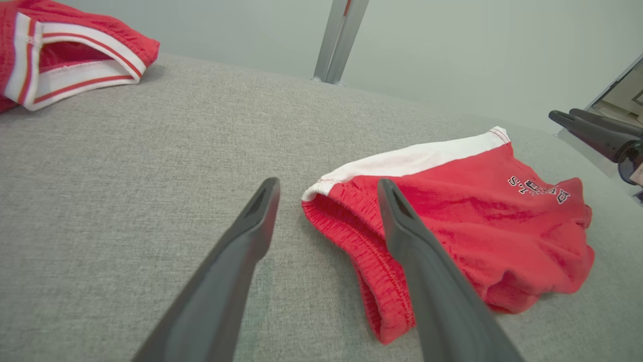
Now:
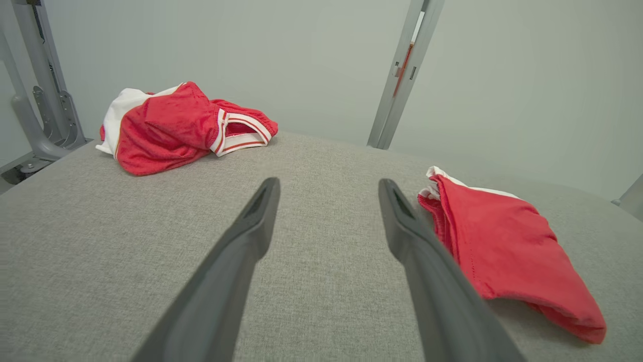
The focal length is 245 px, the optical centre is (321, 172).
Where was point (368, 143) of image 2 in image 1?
[316, 72]
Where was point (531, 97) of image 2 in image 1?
[501, 19]
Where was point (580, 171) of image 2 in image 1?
[530, 106]
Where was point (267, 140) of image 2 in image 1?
[138, 72]
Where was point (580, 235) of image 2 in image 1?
hidden
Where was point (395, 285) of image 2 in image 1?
[356, 338]
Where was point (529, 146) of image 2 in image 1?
[488, 79]
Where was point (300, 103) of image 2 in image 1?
[218, 15]
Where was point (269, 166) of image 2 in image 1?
[136, 122]
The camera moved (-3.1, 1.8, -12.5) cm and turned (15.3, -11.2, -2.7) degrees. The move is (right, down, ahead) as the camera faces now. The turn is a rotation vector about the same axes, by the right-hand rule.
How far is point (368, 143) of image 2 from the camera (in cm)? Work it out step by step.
Match in image 1: (316, 72)
Lens distortion: small
Without the rotation = (316, 72) rotated by (-15.3, 11.2, 2.7) degrees = (366, 142)
Parallax in x = 366 - 368 = -2 px, too small to triangulate
Estimated depth ≈ 79.8 cm
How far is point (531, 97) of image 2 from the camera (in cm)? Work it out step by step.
Match in image 1: (501, 19)
Lens distortion: small
Without the rotation = (501, 19) rotated by (-15.3, 11.2, 2.7) degrees = (563, 90)
Parallax in x = 563 - 531 = 32 px
Pixels from centre = 563 - 321 = 242 px
Depth = (focal length * move right - pixels from centre * move ahead) / parallax = (245 * (-3.1) - 242 * (-12.5)) / 32 = (-759.5 - (-3025)) / 32 = 2265.5 / 32 = 70.8 cm
